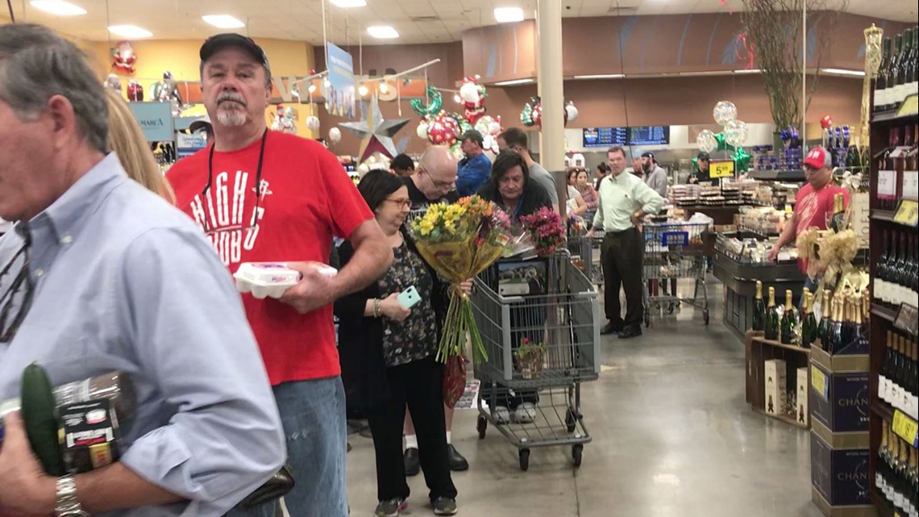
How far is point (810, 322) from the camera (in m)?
4.738
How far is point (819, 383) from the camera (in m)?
3.619
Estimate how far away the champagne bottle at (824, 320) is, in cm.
398.4
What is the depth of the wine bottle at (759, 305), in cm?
540.6
